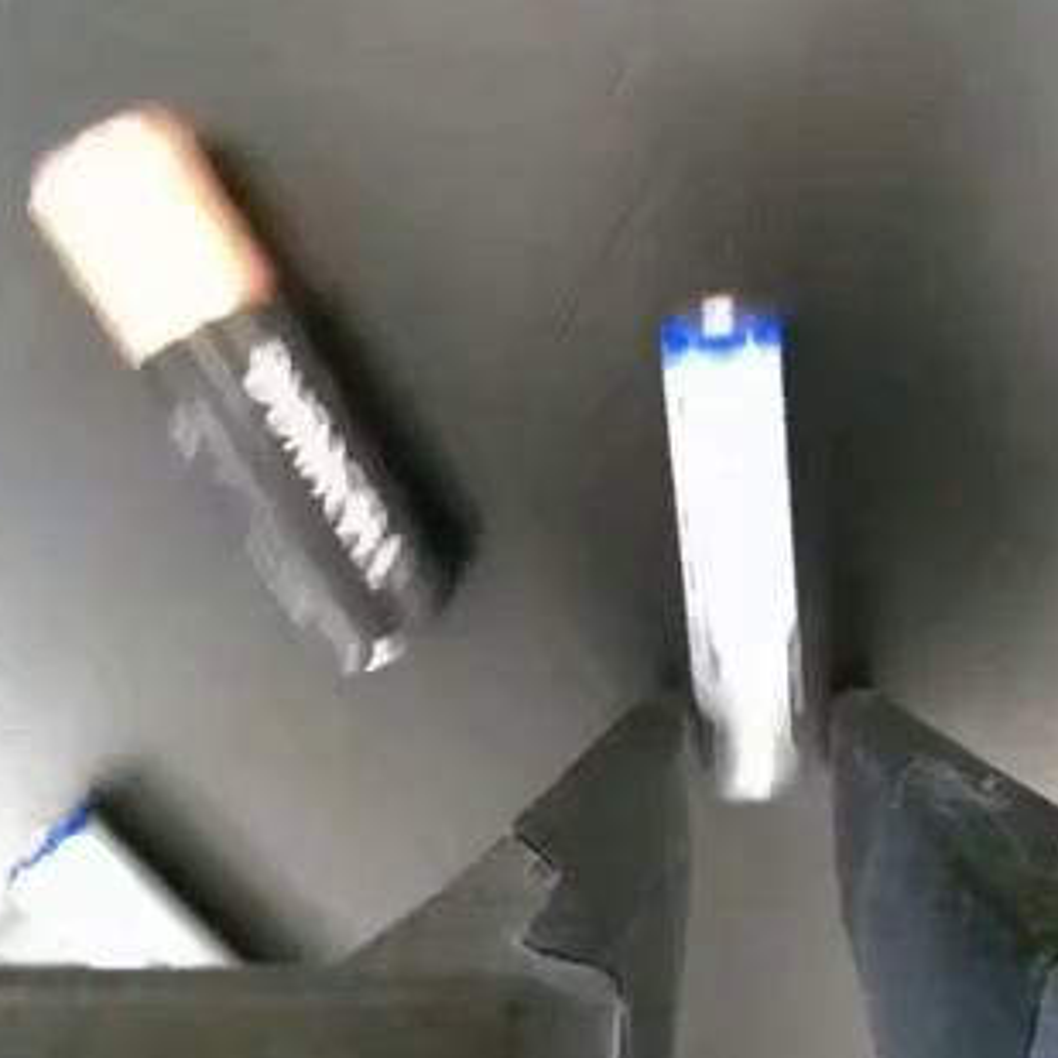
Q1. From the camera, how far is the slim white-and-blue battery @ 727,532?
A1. I'd estimate 9.9 cm.

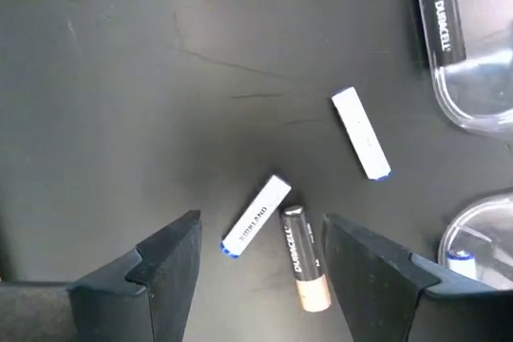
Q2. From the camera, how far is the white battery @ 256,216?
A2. I'd estimate 14.6 cm.

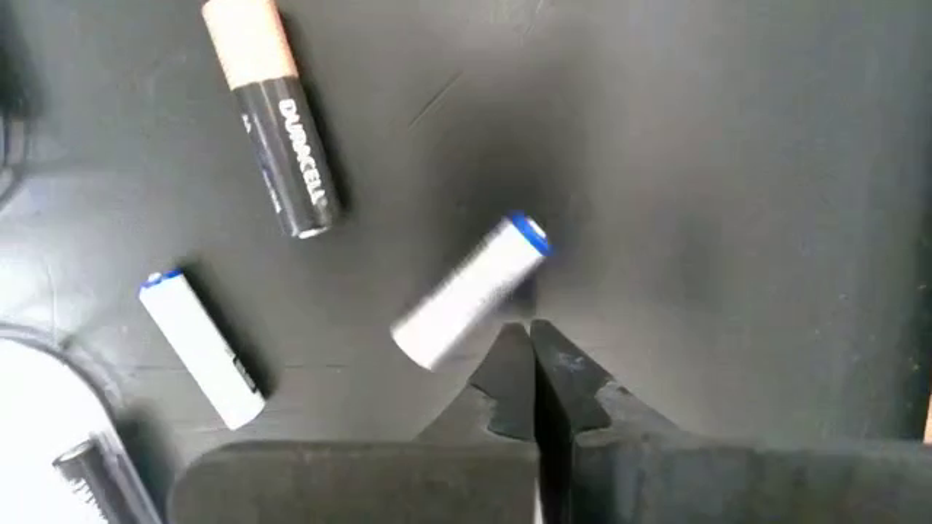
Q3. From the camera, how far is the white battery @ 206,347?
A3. I'd estimate 11.6 cm.

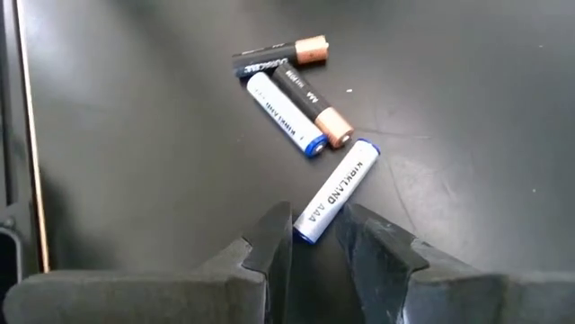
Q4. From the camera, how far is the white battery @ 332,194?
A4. I'd estimate 9.7 cm.

